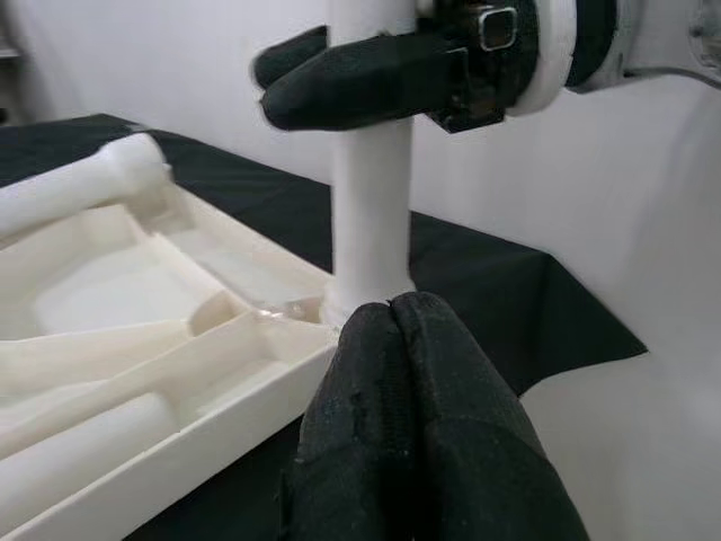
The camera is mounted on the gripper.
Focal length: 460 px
Q1. Please report the distance between the lens and pixel <551, 264>. (Unit: m) No need to be exact.
A1. It's 0.37 meters away.

Q2. Please report the distance between the lens and pixel <400, 388>. (Unit: m) No need to be exact.
A2. It's 0.07 meters away.

Q3. Please report the distance between the lens and pixel <430, 41>. (Unit: m) No need to be exact.
A3. It's 0.14 meters away.

Q4. Please report the distance between the lens and pixel <188, 514>. (Unit: m) No need to be exact.
A4. It's 0.21 meters away.

Q5. Please report the distance between the lens and pixel <80, 210>. (Unit: m) No need to be exact.
A5. It's 0.38 meters away.

Q6. Please report the distance between the lens and pixel <651, 191>. (Unit: m) No need to be exact.
A6. It's 0.31 meters away.

